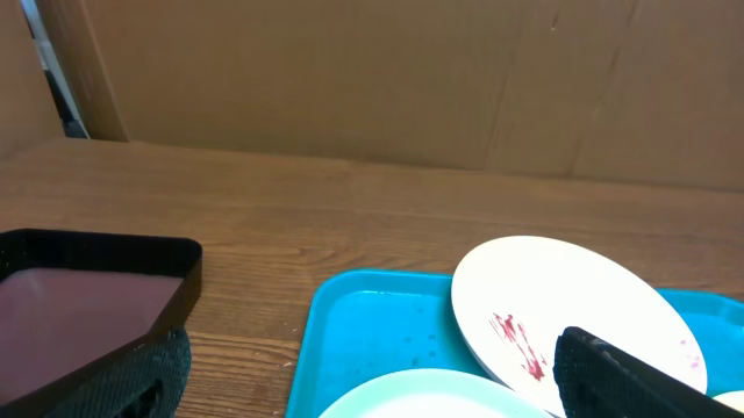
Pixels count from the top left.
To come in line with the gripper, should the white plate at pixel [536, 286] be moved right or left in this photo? Left.
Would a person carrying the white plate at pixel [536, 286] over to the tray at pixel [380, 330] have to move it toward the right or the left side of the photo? Left.
